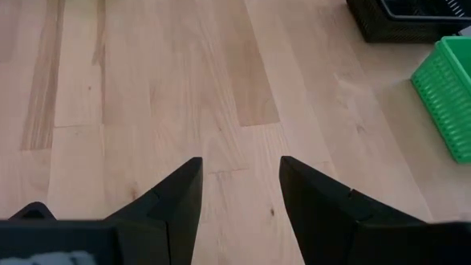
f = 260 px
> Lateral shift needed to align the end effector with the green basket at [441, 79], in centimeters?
25.6 cm right
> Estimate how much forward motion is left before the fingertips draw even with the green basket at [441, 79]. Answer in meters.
0.208 m
